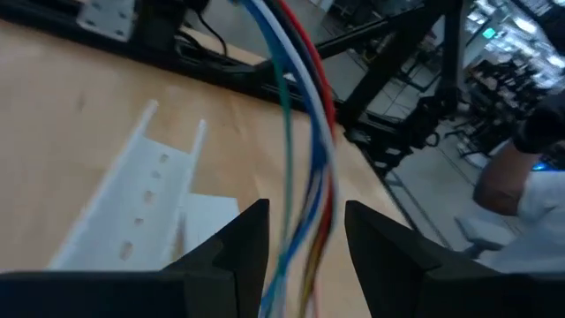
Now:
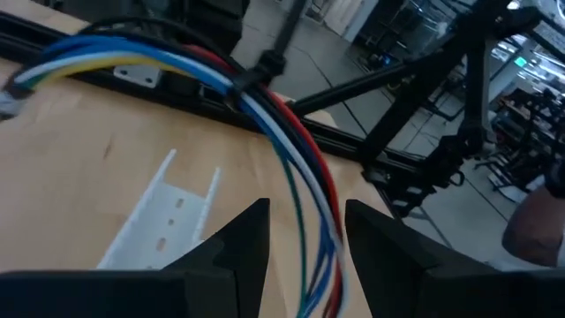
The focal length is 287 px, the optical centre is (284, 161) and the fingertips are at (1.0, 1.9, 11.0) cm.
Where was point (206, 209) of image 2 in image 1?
[192, 166]
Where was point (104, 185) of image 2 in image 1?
[80, 139]
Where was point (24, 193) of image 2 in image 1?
out of view
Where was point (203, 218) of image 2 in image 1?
[190, 174]
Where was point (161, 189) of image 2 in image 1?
[142, 144]
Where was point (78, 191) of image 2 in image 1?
[51, 144]
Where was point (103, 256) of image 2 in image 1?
[80, 215]
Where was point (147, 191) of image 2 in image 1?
[127, 146]
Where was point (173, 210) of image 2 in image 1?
[157, 165]
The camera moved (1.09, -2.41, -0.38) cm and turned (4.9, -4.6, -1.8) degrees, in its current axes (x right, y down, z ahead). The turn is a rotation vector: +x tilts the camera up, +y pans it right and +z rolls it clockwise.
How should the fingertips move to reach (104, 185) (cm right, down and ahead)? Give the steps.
Same point in image 1: (80, 139)
Lens distortion: small
Without the rotation = (80, 139) rotated by (-4.9, 4.6, 1.8) degrees = (114, 158)
Disparity in y = 158 - 185 = -27 px
Pixels from centre = 158 - 161 = -3 px
Depth = (focal length * move down - pixels from centre * move ahead) / disparity = (287 * (-2.41) - (-3) * (-0.38)) / (-27) = (-691.67 - 1.14) / (-27) = -692.81 / (-27) = 25.7 cm
Right of the camera ≈ -16.3 cm
Down from the camera ≈ 2.1 cm
Offset = (right, down, depth) - fingertips = (-16.3, 2.1, 25.7) - (1.0, 1.9, 11.0) = (-17.3, 0.2, 14.7) cm
Between the fingers? no
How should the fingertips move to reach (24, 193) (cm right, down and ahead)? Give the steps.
Same point in image 1: out of view, so can't triangulate
Depth by eye ≈ 22.2 cm
Right of the camera ≈ -20.5 cm
Down from the camera ≈ 2.5 cm
Offset = (right, down, depth) - fingertips = (-20.5, 2.5, 22.2) - (1.0, 1.9, 11.0) = (-21.5, 0.6, 11.2) cm
Between the fingers? no
